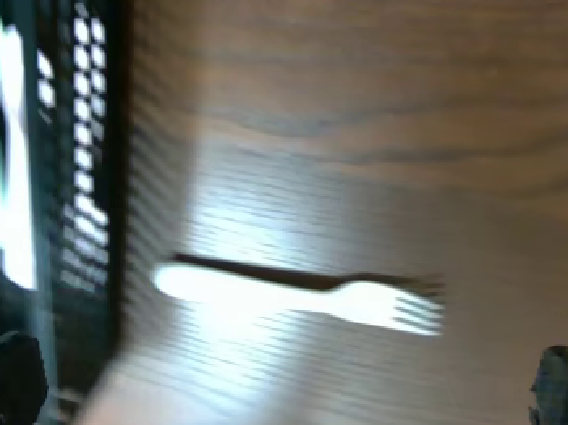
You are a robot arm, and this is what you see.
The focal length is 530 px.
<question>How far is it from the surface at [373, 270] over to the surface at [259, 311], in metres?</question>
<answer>0.073 metres.</answer>
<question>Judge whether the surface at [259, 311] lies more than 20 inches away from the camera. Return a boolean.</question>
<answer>False</answer>
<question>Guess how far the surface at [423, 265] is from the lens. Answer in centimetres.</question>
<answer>27.7 centimetres.</answer>
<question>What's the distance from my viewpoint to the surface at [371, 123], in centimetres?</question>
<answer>25.9 centimetres.</answer>
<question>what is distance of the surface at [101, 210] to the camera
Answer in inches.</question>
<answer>11.2 inches.</answer>
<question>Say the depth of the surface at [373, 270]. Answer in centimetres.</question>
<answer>28.6 centimetres.</answer>
